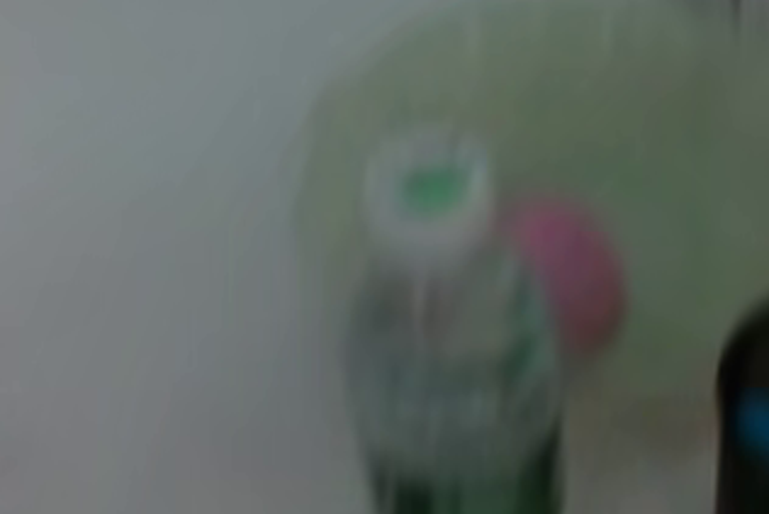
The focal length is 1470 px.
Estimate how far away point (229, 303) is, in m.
0.549
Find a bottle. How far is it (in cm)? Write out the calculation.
Pixel: (451, 390)
Edge pixels: (343, 367), (556, 341)
Size in pixels = sqrt((556 - 343)^2 + (367 - 341)^2) = 215 px
True size ≈ 6.3 cm
Distance from the camera = focal length * true size / size in pixels = 1470 * 6.3 / 215 = 43.1 cm
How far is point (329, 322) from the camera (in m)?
0.539
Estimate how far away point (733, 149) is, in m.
0.582
